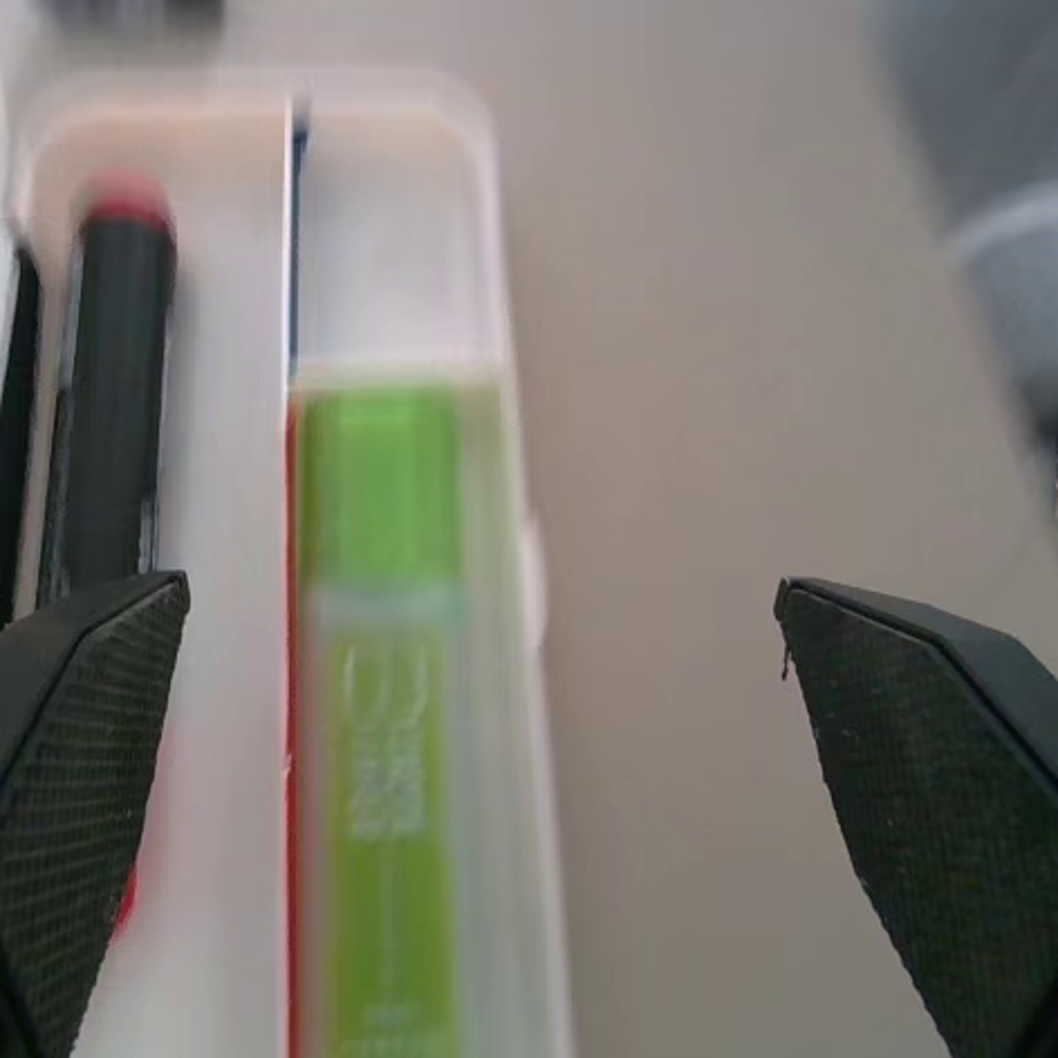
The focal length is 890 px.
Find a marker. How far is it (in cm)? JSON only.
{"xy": [110, 406], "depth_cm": 15.1}
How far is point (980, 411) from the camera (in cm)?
15.6
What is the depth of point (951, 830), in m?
0.070
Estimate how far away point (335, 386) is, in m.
0.153
